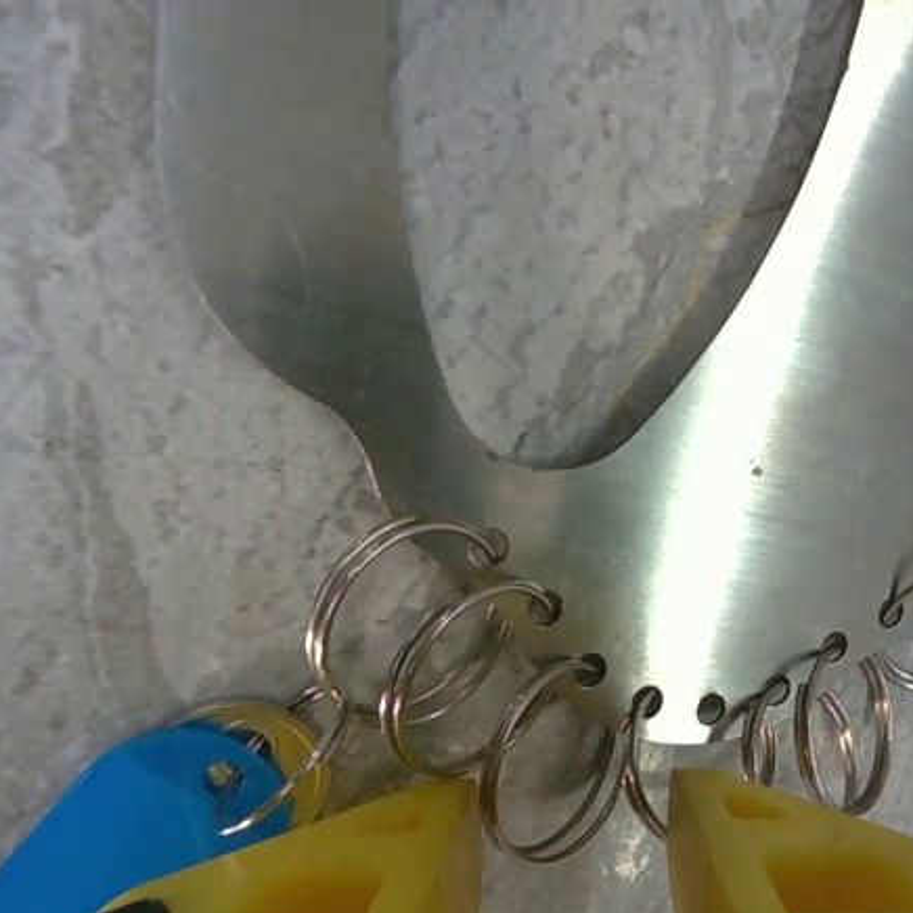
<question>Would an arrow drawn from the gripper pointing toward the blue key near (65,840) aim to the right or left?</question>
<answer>left</answer>
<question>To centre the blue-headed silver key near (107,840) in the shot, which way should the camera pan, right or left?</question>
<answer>left</answer>
